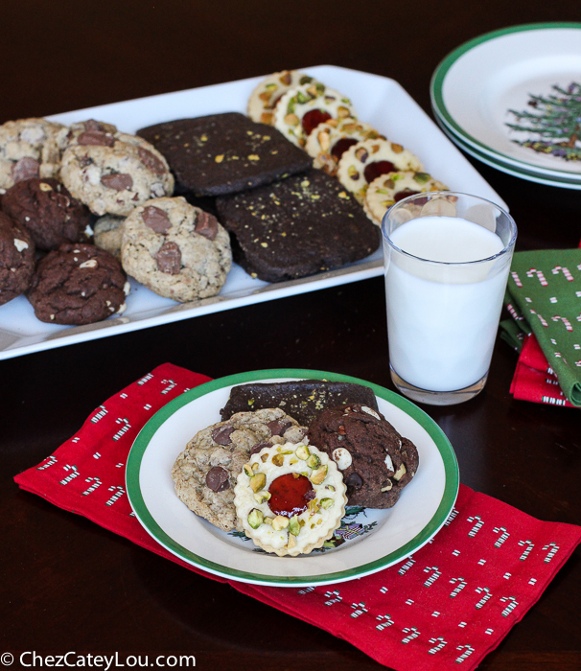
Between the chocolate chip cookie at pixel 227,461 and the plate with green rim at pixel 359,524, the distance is 8.3 cm.
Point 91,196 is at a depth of 89.5 cm.
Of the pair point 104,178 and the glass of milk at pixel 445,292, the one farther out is point 104,178.
